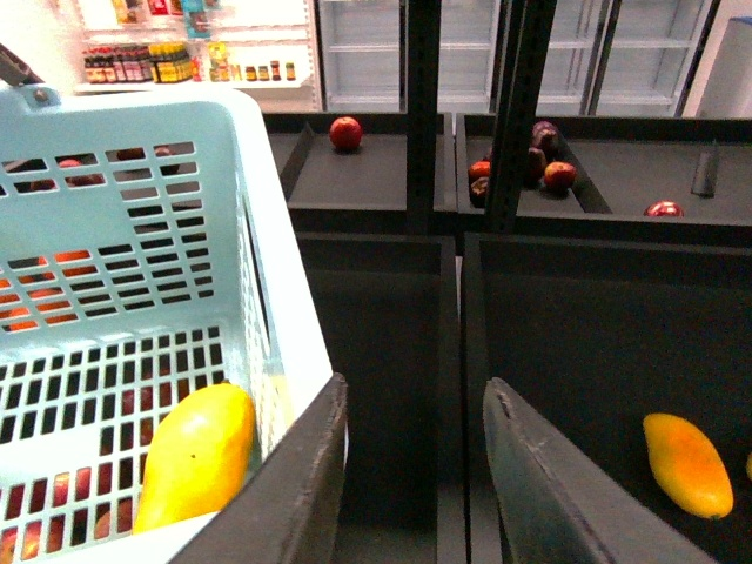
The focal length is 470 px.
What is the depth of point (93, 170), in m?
0.307
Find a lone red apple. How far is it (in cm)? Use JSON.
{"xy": [343, 132], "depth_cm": 143.2}
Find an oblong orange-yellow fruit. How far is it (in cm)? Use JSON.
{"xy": [687, 464], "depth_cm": 48.3}
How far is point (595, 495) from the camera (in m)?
0.066
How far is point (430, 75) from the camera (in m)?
0.738
